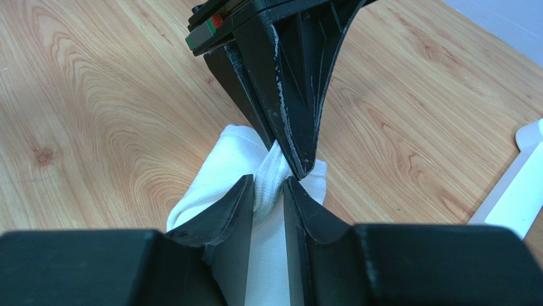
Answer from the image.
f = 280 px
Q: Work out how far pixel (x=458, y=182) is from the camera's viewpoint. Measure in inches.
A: ~10.1in.
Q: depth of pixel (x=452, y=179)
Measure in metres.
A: ~0.257m.
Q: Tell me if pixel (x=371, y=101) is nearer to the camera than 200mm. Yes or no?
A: No.
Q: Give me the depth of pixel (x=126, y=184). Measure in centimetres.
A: ~19.2cm.
